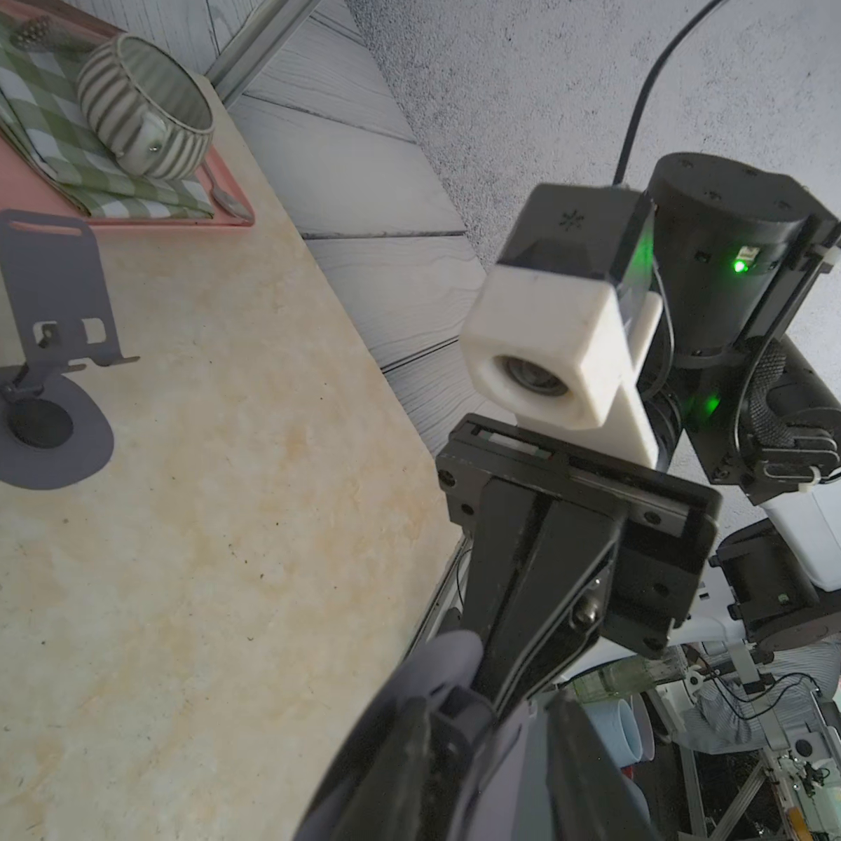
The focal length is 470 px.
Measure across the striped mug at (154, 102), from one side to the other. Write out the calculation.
True size ≈ 10.5 cm
Opposite edges: (103, 142), (190, 75)
Size in the image = √((190 - 103)² + (142 - 75)²) = 110 px
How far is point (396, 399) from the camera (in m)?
0.750
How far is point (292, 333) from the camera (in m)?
0.590
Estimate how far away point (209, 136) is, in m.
0.455
